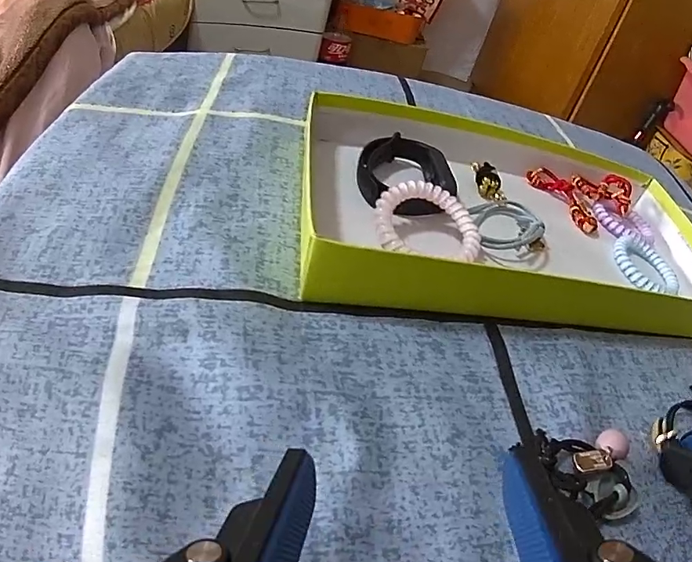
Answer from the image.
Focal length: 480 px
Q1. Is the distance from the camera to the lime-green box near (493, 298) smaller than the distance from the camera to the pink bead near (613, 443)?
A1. Nope

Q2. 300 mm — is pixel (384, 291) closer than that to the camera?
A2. Yep

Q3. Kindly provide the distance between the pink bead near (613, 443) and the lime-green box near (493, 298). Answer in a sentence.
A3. It comes to 81 mm.

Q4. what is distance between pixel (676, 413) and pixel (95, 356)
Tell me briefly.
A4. Around 267 mm, point to point.

